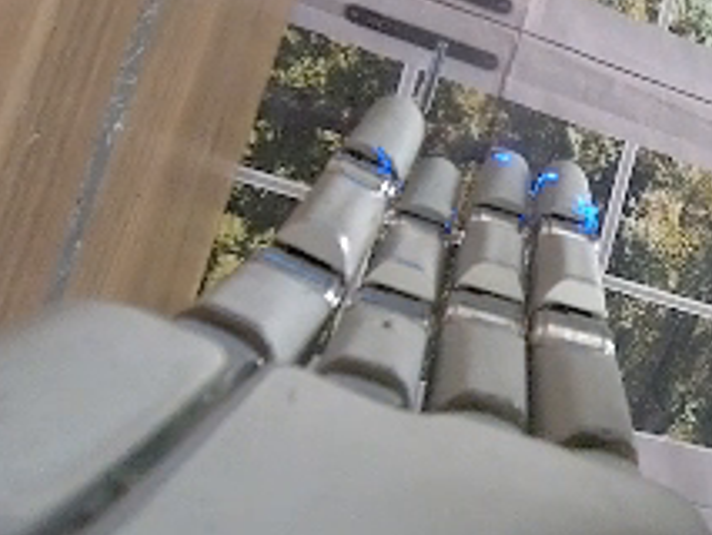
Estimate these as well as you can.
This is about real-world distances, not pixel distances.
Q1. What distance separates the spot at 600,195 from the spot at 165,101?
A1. The distance is about 351 mm.

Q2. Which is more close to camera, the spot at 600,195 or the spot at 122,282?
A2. The nearer one is the spot at 122,282.

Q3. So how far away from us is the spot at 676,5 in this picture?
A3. Depth: 605 mm.

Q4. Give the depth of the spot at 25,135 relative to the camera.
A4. The depth is 313 mm.

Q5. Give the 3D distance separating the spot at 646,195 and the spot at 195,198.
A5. 354 mm or so.

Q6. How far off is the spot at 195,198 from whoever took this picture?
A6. Roughly 548 mm from the viewpoint.

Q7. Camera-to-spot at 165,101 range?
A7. About 437 mm from the camera.

